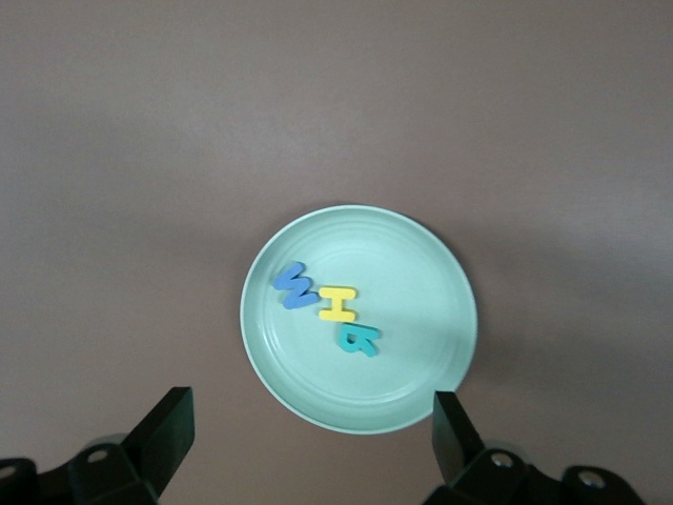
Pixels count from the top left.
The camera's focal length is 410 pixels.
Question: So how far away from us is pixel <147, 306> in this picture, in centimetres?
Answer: 40.0

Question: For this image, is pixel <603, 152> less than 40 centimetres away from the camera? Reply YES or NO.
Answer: YES

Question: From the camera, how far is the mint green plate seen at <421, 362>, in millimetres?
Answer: 356

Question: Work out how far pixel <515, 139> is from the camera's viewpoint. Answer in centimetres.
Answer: 32.3

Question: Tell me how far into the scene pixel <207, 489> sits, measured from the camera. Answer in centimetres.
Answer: 42.1

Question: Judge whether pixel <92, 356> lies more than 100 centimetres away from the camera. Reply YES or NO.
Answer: NO

